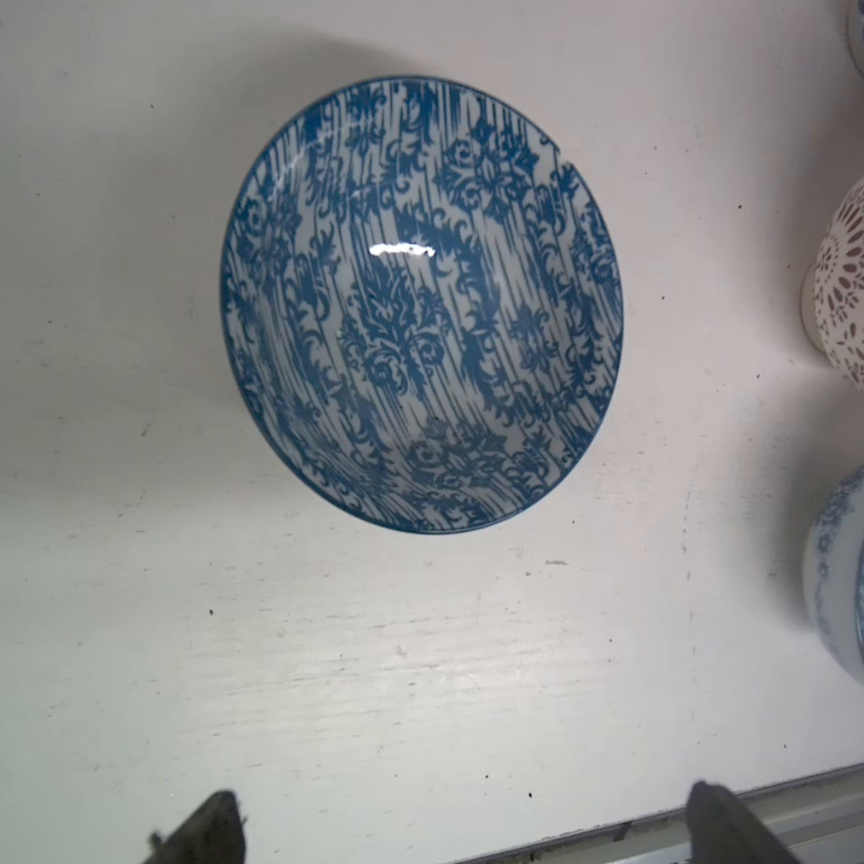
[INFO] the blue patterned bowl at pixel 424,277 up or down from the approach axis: Up.
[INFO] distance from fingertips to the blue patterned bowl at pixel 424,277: 0.165 metres.
